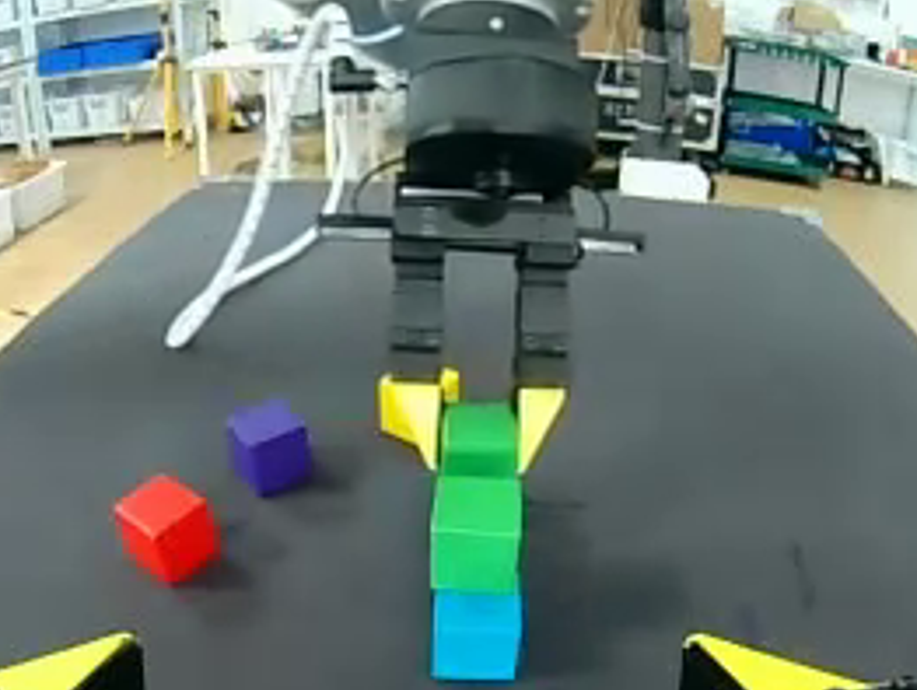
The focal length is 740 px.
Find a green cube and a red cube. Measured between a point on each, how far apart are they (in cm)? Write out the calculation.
Green cube: at (474, 509), depth ≈ 25.0 cm
Red cube: at (173, 537), depth ≈ 28.5 cm
Difference across the image ≈ 12.2 cm
Depth difference = 28.5 − 25.0 = 3.5 cm
Total distance = √(difference across the image² + depth difference²) = √(12.2² + 3.5²) = 12.7 cm
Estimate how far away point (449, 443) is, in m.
0.282
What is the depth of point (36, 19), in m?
3.905
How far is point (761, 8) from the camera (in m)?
3.727
